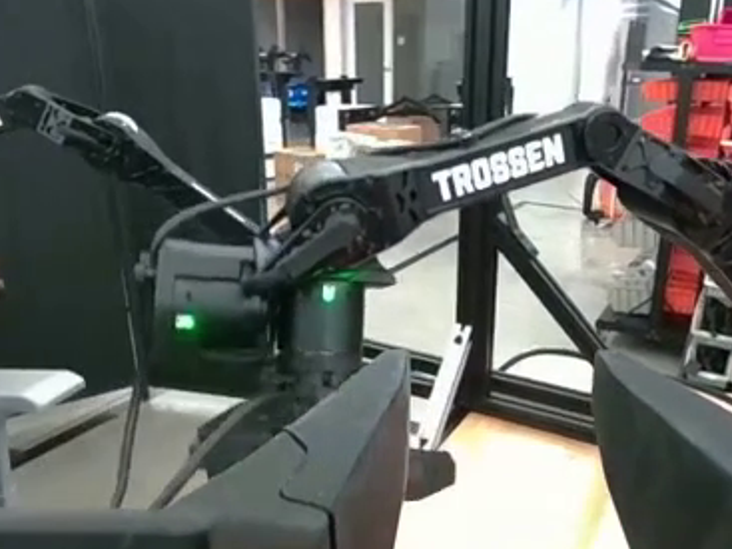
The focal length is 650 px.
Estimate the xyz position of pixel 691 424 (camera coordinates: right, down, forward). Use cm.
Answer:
(3.8, 1.8, 7.3)

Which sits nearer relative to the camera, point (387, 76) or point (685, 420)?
point (685, 420)

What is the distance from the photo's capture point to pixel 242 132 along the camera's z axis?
205.0cm

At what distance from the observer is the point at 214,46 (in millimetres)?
1977

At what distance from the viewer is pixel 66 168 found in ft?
6.905

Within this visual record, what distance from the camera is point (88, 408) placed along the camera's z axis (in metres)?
2.444

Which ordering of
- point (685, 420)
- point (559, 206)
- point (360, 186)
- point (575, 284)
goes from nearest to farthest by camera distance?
1. point (685, 420)
2. point (360, 186)
3. point (575, 284)
4. point (559, 206)

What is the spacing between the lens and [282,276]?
397 mm

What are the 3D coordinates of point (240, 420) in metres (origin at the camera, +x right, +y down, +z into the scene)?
(-0.070, 0.083, 0.379)

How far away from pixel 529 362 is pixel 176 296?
1.782ft

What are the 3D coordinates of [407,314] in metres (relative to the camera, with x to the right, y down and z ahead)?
(0.204, 0.185, 3.019)

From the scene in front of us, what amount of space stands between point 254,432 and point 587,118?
287mm

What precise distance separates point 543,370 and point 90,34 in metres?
1.824

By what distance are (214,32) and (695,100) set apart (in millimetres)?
1647

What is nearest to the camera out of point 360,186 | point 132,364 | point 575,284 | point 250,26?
point 360,186

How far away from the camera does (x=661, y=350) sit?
8.122 ft

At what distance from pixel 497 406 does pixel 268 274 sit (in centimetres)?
42.3

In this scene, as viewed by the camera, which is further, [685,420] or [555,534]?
[555,534]

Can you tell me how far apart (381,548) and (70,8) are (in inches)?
87.94

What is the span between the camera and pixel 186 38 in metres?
1.989

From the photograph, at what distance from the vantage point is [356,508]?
68 millimetres

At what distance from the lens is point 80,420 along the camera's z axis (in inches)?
94.53

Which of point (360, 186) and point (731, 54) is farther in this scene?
point (731, 54)
